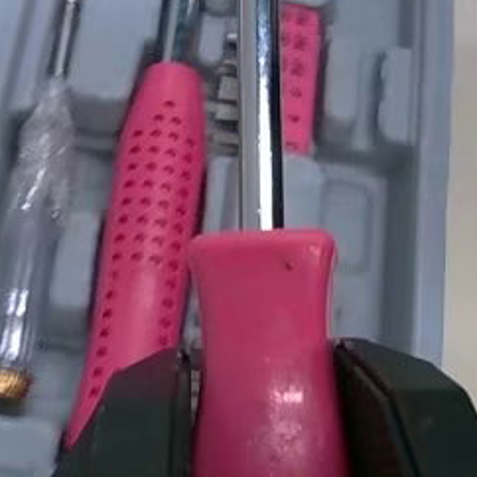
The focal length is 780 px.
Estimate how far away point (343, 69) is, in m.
0.206
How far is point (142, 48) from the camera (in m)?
0.201
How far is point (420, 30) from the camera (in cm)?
21.4
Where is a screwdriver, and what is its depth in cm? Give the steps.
Pixel: (16, 288)
Endpoints: (15, 165), (71, 176)
Size in pixels = √((71 − 15)² + (176 − 165)²) = 57 px
Real size ≈ 1.4 cm
Distance = focal length × real size ÷ size in pixels = 780 × 1.4 ÷ 57 = 19.2 cm
